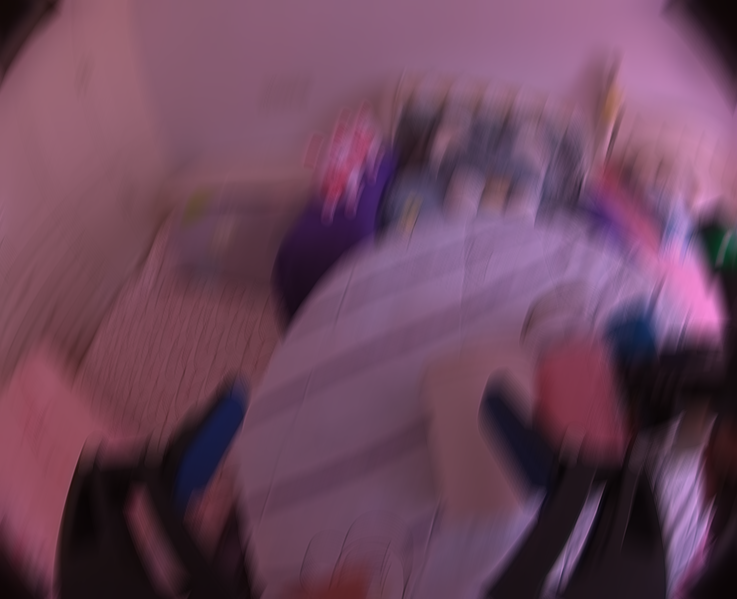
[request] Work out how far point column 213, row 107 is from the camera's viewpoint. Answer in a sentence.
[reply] Looking through the camera, point column 213, row 107 is about 1042 mm away.
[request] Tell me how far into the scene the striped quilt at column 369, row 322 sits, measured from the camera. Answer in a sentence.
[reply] The range from the camera to the striped quilt at column 369, row 322 is 232 mm.
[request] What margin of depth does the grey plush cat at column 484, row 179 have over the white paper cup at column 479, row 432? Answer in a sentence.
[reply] The depth of the grey plush cat at column 484, row 179 exceeds that of the white paper cup at column 479, row 432 by 562 mm.
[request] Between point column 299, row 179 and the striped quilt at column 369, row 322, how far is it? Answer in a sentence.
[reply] The striped quilt at column 369, row 322 and point column 299, row 179 sit about 906 mm from each other.
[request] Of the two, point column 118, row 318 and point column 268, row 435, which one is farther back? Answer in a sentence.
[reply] Between point column 118, row 318 and point column 268, row 435, the one lying at greater depth is point column 118, row 318.
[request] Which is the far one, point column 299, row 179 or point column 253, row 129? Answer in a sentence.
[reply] Between point column 253, row 129 and point column 299, row 179, the one that lies farther from the camera is point column 253, row 129.
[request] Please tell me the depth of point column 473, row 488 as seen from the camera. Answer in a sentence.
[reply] Point column 473, row 488 sits 110 mm from the camera.
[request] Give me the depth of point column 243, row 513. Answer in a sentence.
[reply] The range from the camera to point column 243, row 513 is 147 mm.
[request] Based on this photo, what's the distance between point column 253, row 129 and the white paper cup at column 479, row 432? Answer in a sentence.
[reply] Between point column 253, row 129 and the white paper cup at column 479, row 432, the distance is 1480 mm.
